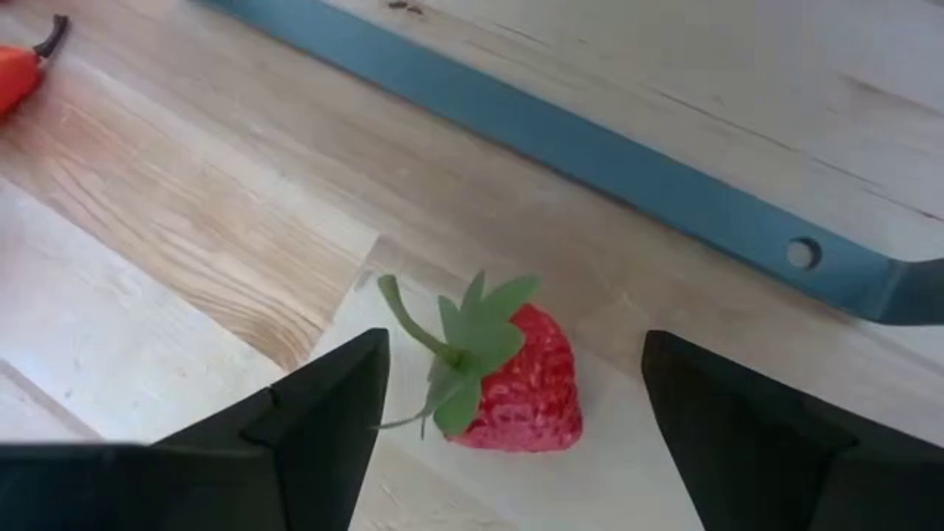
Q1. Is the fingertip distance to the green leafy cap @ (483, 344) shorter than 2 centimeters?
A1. Yes

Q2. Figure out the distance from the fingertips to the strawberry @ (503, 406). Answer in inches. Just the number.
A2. 0.5

